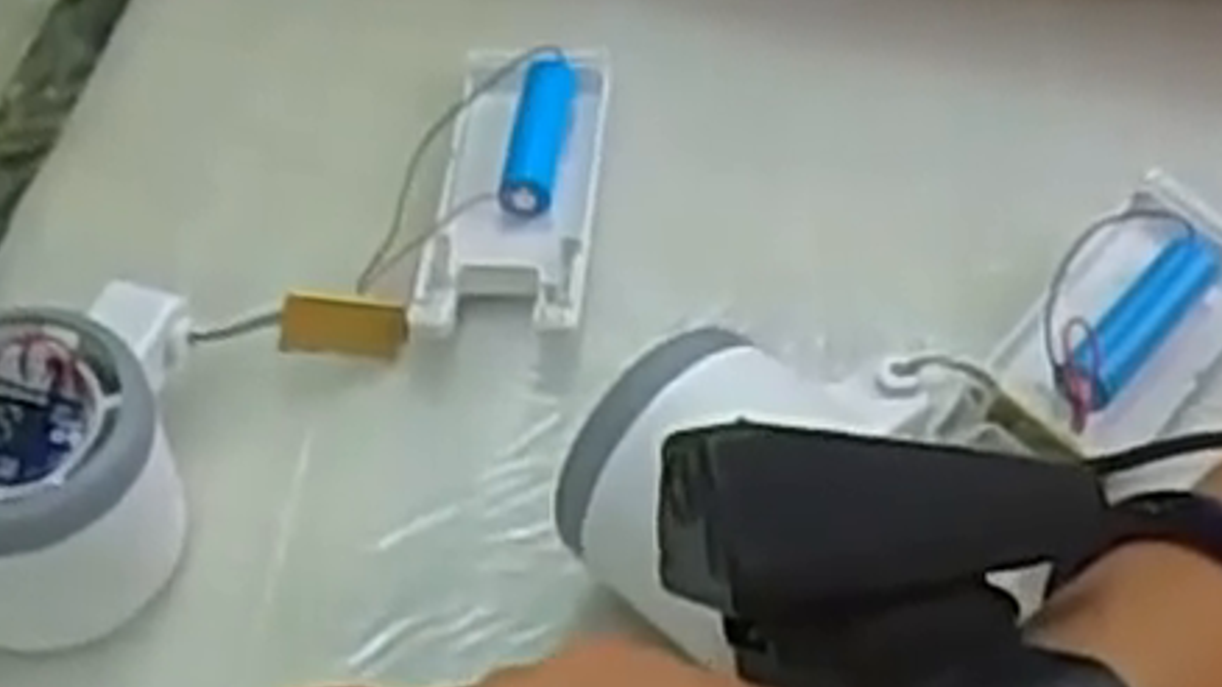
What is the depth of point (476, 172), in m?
0.510
